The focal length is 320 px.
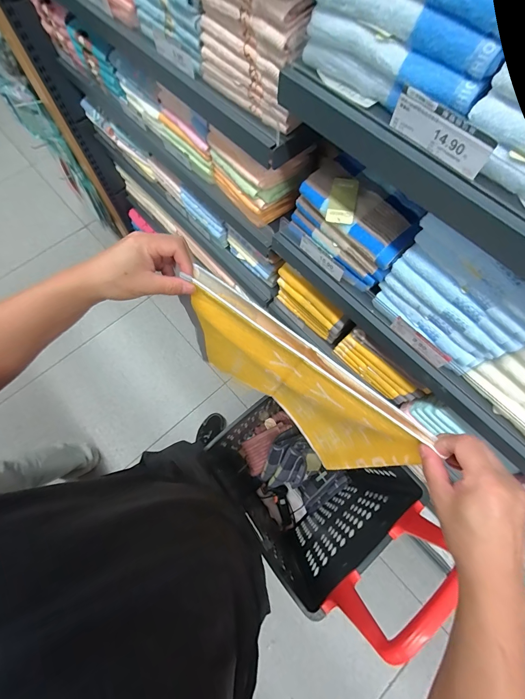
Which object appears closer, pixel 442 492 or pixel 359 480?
pixel 442 492

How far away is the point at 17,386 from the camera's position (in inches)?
63.89

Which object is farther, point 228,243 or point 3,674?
point 228,243

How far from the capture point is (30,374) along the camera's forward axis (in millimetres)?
1625

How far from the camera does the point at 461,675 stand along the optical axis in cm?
26.0

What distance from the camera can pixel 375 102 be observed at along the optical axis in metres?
0.345

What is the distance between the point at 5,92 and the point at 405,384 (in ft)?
6.060

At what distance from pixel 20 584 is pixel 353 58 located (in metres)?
0.518

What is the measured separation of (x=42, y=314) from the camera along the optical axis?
1.182 feet

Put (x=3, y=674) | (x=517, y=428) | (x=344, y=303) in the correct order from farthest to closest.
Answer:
(x=344, y=303), (x=517, y=428), (x=3, y=674)

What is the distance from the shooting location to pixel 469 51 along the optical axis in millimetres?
263

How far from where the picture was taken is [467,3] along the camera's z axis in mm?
248

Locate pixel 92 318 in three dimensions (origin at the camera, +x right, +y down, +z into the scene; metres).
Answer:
(-0.894, -0.162, 1.707)

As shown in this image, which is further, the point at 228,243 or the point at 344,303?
the point at 228,243

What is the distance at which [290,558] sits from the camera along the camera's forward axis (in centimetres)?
124.7

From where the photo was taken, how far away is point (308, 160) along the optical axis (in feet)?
2.071

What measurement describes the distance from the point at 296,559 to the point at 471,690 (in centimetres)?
112.3

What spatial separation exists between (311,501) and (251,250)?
958 mm

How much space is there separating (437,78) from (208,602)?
0.518 metres

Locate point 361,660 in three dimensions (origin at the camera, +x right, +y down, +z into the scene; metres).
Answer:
(0.381, 1.204, 1.253)

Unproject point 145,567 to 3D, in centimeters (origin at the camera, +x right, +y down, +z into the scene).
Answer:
(-9.8, 18.3, 27.2)

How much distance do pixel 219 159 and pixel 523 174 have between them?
1.751 feet

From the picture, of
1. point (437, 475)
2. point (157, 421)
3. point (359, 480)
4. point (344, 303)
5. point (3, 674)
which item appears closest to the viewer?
point (3, 674)
